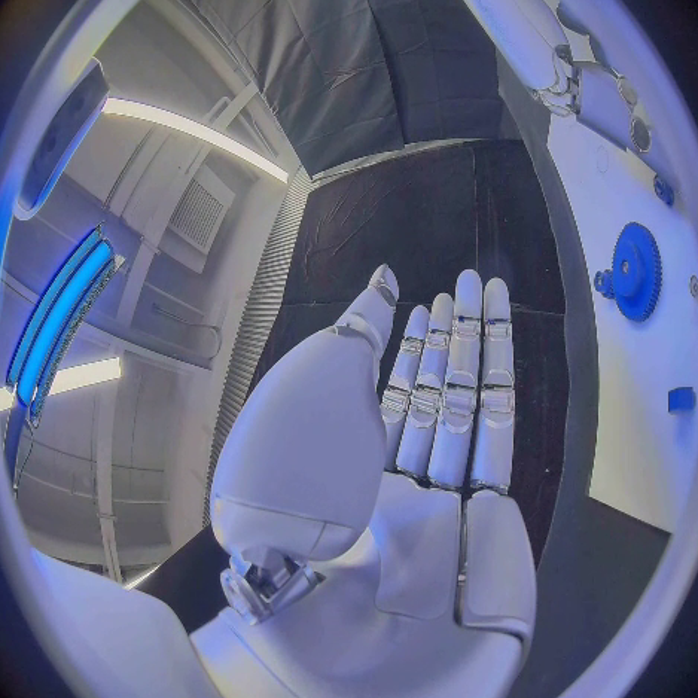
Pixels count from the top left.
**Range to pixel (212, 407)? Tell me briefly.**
The camera's distance to pixel (212, 407) comes out to 134.7 centimeters.

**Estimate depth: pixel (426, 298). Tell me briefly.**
Looking through the camera, pixel (426, 298) is about 68.5 centimeters away.

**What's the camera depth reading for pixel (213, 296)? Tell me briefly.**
The range from the camera to pixel (213, 296) is 159.4 centimeters.

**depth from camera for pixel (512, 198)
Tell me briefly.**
The distance between the lens and pixel (512, 198) is 55.5 centimeters.

